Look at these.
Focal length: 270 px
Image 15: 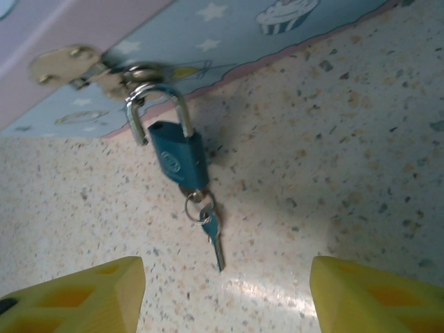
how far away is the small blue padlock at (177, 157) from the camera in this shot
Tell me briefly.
Looks like 11 cm.
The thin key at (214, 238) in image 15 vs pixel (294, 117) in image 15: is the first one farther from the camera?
Yep.
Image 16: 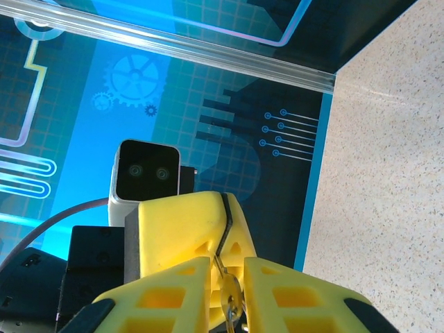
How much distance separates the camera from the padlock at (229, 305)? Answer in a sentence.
Its depth is about 10 cm.
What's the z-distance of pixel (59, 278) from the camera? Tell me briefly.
Estimated at 19 cm.
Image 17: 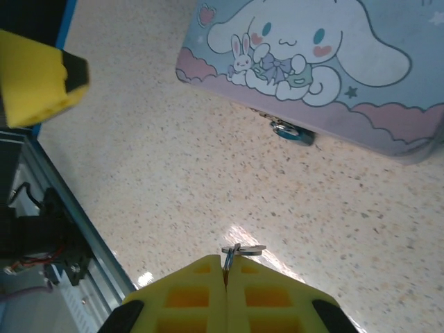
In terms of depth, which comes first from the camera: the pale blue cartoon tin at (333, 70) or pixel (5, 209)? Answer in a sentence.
The pale blue cartoon tin at (333, 70) is nearer.
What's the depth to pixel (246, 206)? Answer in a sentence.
The camera is 25 cm from pixel (246, 206).
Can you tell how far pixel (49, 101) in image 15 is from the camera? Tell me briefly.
About 9 cm from the camera.
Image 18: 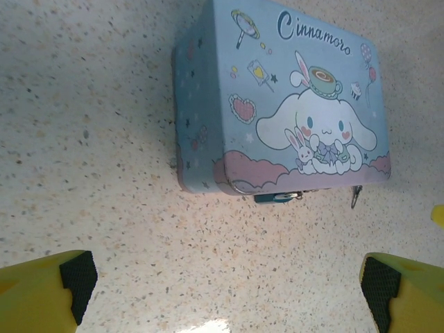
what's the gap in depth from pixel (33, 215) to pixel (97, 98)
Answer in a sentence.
It's 3 cm farther away.
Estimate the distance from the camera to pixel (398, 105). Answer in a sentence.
The camera is 41 cm from pixel (398, 105).
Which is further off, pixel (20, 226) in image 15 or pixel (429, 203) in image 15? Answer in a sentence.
Pixel (20, 226) in image 15, it's more distant.
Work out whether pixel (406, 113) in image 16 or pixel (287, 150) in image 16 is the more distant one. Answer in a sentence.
Pixel (287, 150) in image 16 is deeper.
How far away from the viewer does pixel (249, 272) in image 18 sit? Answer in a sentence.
Its depth is about 24 cm.
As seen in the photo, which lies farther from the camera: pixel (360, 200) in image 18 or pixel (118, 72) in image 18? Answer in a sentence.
That would be pixel (360, 200) in image 18.
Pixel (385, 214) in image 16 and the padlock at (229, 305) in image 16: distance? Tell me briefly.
About 36 cm apart.
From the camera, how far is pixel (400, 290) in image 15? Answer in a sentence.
Its depth is about 7 cm.
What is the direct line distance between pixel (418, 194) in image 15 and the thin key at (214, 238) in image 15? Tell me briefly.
Roughly 8 cm.
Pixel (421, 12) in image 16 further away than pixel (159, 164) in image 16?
Yep.
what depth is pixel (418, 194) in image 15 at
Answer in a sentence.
Pixel (418, 194) in image 15 sits about 8 cm away.
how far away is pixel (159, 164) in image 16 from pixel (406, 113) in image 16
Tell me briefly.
roughly 36 cm
